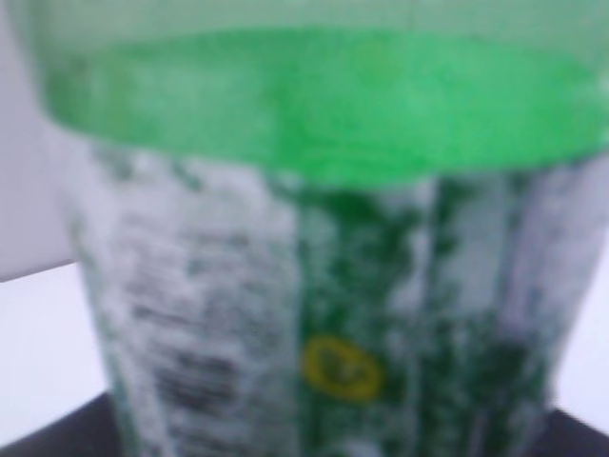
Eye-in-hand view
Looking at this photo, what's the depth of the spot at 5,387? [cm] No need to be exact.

20

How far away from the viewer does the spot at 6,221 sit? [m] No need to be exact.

0.29

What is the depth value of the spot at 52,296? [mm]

252

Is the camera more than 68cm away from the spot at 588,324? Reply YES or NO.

NO

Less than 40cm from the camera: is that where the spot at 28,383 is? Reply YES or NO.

YES

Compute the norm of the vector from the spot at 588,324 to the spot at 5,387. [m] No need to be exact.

0.30

